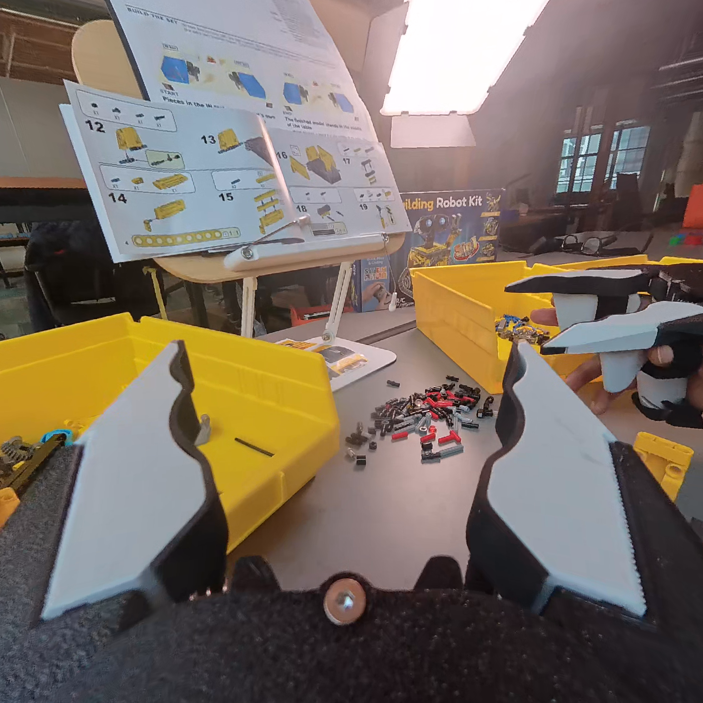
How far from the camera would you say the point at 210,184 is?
That's 34.2 cm.
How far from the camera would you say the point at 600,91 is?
That's 351.6 cm.
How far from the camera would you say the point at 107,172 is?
That's 29.4 cm.
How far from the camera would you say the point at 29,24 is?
That's 319.6 cm.
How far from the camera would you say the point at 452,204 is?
That's 74.0 cm.
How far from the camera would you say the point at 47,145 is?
That's 301.5 cm.
